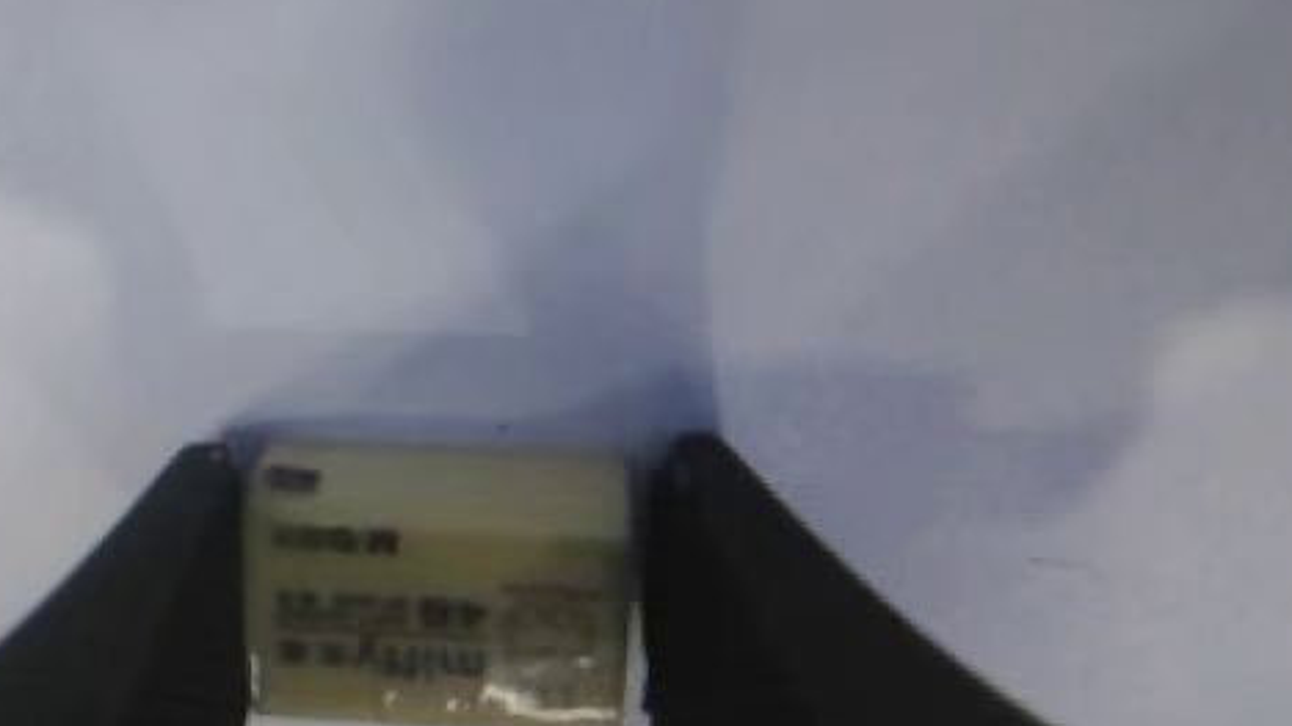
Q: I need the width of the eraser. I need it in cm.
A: 3.1 centimetres
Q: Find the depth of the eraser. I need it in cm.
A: 11.0 centimetres
